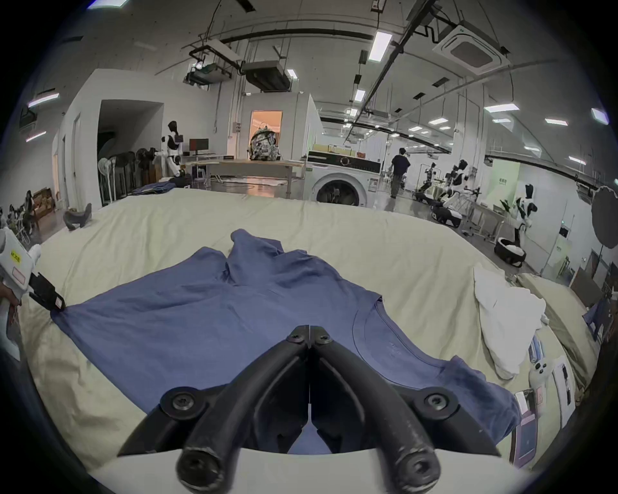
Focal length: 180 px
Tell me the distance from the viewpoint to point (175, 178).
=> 2.80 metres.
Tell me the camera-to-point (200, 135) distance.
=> 4.34 metres.
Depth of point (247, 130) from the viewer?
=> 5.30 metres.
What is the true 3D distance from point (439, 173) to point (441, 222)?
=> 3.17 metres.
